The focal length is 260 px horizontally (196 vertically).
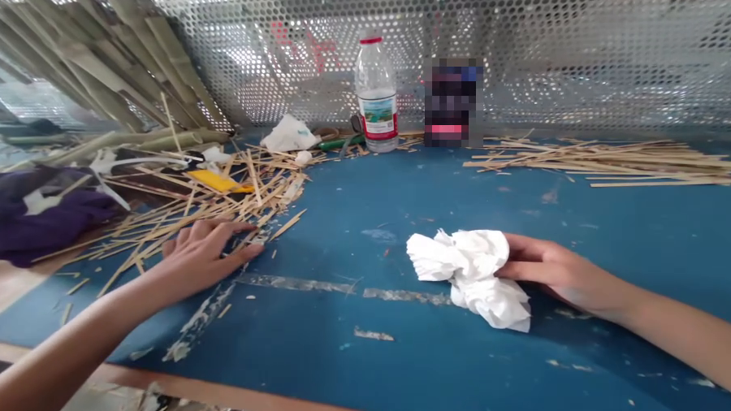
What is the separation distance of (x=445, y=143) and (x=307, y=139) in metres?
0.276

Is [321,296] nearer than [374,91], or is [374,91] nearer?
[321,296]

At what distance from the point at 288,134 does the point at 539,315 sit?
570mm

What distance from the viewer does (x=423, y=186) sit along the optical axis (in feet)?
1.350

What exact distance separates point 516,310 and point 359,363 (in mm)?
151

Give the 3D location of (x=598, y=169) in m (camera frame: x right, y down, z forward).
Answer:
(0.374, -0.075, 0.403)

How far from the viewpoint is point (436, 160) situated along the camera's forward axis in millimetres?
473

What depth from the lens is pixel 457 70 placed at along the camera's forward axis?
501mm

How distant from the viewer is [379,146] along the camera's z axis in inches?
20.22

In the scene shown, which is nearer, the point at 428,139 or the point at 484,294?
the point at 484,294

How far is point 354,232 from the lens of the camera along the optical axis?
0.343m

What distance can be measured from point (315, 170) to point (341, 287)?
0.969 feet

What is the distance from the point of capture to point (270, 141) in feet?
1.824

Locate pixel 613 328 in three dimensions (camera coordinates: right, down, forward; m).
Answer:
(0.228, 0.150, 0.212)

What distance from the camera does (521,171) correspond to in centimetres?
42.2

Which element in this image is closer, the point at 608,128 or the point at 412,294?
the point at 412,294

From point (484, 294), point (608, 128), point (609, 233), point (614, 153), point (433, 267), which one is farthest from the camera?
point (608, 128)

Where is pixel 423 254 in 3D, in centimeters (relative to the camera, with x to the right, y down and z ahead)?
(6.2, 7.0, 26.7)

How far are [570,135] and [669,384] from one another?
51.3 centimetres

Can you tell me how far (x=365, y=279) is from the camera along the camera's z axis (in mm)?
280

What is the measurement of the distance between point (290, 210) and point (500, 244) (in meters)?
0.293

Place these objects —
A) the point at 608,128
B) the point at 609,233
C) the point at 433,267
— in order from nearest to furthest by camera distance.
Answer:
1. the point at 433,267
2. the point at 609,233
3. the point at 608,128

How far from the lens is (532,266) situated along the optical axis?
20.6cm
